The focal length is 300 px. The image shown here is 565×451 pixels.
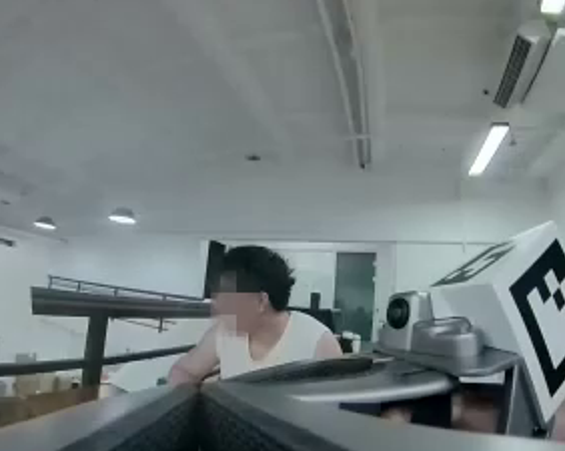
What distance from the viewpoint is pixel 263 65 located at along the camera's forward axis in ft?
9.460

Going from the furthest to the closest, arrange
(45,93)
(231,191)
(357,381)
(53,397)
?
(231,191) > (45,93) > (53,397) > (357,381)

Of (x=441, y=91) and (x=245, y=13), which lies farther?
(x=441, y=91)

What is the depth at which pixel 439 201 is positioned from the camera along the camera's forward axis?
447.4 cm

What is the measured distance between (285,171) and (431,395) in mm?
5000

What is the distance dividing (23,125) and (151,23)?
2.670 meters

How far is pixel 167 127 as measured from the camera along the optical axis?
3.741 m

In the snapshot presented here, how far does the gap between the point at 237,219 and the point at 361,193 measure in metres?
2.043

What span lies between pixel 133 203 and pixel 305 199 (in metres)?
3.184

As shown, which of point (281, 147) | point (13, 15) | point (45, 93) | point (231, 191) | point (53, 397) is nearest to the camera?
point (53, 397)

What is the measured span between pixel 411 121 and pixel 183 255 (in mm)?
4308

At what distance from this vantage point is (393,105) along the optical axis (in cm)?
341.8

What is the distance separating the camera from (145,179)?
5018mm

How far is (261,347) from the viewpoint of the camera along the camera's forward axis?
0.767 meters

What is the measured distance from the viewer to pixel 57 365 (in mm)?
643

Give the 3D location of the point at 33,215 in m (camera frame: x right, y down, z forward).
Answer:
(-4.816, -0.244, 4.627)

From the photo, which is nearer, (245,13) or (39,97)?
(245,13)

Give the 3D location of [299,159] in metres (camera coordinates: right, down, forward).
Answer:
(0.279, -1.018, 4.723)

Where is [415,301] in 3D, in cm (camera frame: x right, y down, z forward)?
(7.6, 4.2, 16.9)

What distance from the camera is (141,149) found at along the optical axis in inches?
163.50

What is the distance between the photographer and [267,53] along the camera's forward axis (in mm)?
2741

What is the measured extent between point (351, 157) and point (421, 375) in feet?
15.503
